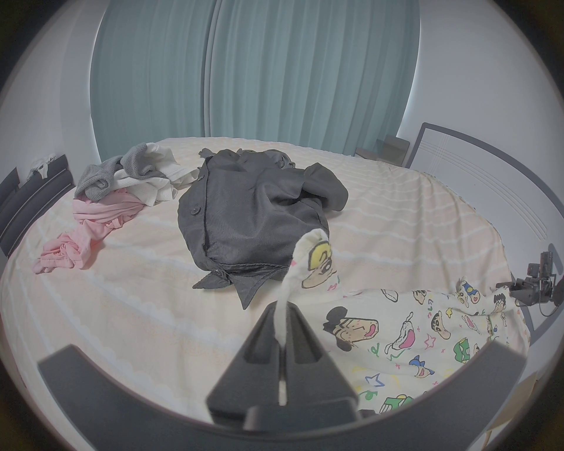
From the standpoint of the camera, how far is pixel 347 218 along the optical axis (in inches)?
12.99

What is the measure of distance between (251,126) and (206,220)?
1280mm

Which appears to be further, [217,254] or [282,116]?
[282,116]

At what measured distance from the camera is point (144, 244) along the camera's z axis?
20.2 centimetres

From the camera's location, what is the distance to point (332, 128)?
113.8 cm

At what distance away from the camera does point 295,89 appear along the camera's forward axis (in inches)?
36.95

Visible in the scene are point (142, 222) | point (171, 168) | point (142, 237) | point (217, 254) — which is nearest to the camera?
point (217, 254)

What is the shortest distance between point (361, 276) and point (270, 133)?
1299 mm

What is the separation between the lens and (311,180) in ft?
0.781

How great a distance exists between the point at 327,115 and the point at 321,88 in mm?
224

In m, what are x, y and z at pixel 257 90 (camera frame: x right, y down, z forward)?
(-0.186, -1.052, 0.932)

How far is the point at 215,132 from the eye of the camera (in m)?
1.121

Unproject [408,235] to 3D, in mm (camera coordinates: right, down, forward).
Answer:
(317, 23, 311)

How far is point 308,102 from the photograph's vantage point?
1.004 meters

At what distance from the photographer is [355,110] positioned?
1.036 metres

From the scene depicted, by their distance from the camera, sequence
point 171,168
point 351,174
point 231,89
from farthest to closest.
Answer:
point 231,89
point 351,174
point 171,168

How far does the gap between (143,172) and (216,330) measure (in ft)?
1.079

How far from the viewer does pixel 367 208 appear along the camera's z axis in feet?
1.272

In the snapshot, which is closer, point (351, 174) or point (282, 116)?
point (351, 174)

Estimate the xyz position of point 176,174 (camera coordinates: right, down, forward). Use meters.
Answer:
(-0.257, -0.126, 0.319)

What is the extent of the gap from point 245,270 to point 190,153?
2.219ft

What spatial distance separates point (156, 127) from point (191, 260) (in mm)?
1618
